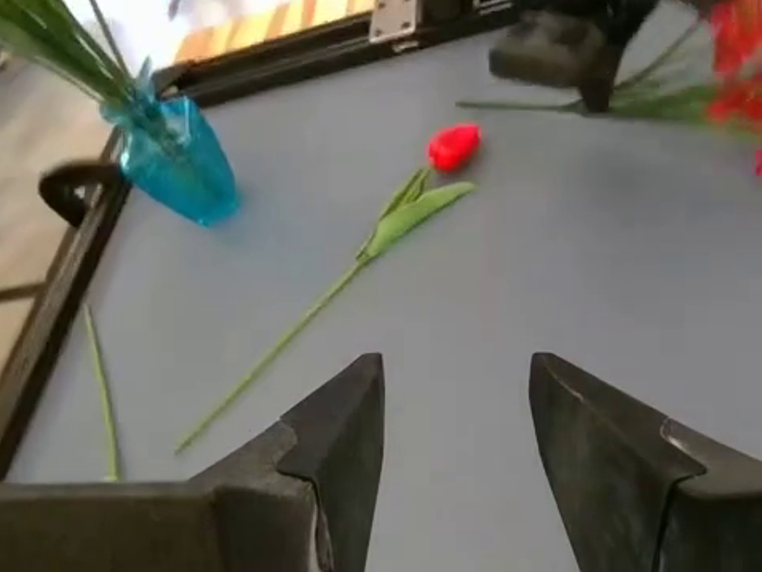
What is the projected distance from the fingertips to the stem at x=349, y=275 along the approach direction? Reply in plain English. -> Around 0.278 metres forward.
Say whether the stem at x=349, y=275 is left of the gripper. -> Yes
Is the red tulip at x=456, y=141 less than 0.2 metres from where the fingers end? -> No
